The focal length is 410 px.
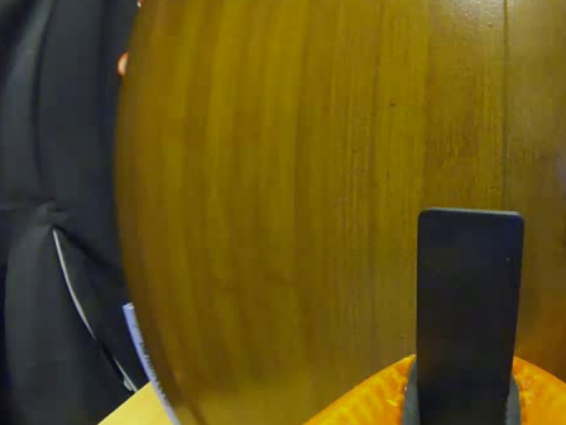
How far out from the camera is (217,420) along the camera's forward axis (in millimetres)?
247

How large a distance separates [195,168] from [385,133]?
107mm

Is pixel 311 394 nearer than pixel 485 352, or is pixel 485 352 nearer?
pixel 485 352

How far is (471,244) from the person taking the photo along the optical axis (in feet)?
0.301

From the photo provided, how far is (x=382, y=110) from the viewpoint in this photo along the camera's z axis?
0.464 ft

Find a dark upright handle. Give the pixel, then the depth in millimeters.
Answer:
(468, 334), 96 millimeters

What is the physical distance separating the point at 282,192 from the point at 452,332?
0.100 meters

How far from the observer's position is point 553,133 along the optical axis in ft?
0.326

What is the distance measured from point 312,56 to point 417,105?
0.177ft

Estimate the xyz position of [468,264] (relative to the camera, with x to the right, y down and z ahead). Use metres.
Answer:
(0.045, 0.016, 0.093)

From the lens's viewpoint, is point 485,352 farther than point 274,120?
No

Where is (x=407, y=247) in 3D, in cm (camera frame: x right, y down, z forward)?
(4.5, 1.5, 14.3)

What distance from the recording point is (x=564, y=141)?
0.098 m

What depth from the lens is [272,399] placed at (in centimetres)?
20.6

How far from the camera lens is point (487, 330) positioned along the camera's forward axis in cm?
9.3

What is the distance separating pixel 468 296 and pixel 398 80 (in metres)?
0.091

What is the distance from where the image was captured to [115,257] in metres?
0.896

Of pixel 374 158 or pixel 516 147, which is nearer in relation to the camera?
pixel 516 147
